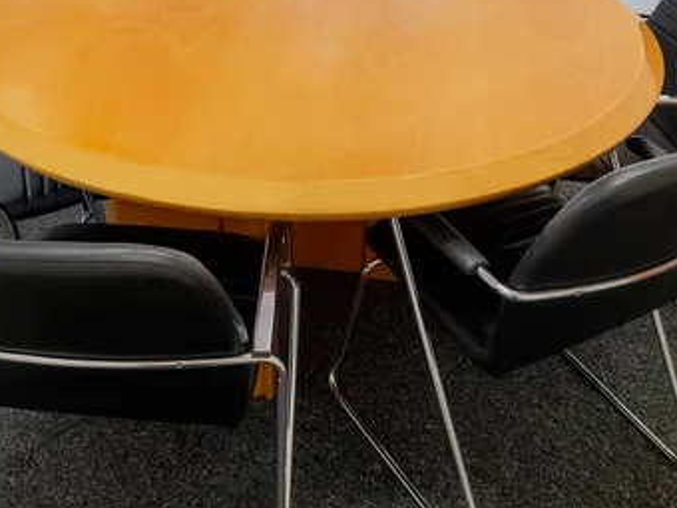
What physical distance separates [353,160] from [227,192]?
20cm

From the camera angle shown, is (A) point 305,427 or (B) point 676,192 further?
(A) point 305,427

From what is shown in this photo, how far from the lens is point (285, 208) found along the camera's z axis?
121 centimetres

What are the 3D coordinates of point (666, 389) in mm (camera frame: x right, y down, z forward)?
(728, 299, 1985)

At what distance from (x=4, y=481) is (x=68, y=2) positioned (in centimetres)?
97

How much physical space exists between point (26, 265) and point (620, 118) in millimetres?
965

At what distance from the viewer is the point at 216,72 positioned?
1.52m

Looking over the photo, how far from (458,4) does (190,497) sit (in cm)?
113

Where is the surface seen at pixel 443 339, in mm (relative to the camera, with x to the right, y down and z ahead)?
(247, 201, 2096)

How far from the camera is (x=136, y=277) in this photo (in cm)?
103

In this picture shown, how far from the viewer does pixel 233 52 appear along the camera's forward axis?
158 cm

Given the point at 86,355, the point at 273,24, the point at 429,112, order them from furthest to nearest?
the point at 273,24 > the point at 429,112 > the point at 86,355

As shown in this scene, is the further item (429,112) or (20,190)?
(20,190)

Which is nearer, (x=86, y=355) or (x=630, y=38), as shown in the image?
(x=86, y=355)

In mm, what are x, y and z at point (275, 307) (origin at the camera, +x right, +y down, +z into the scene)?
(-92, 78, 1283)

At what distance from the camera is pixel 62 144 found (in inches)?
51.8

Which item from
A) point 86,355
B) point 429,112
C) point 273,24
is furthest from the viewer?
point 273,24

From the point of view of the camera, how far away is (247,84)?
1480mm

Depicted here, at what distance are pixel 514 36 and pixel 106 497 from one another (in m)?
1.19

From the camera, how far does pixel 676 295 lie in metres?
1.50

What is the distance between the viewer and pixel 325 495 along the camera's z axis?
1.73 metres

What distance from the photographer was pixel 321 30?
1677 millimetres

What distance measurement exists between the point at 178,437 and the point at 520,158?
95cm
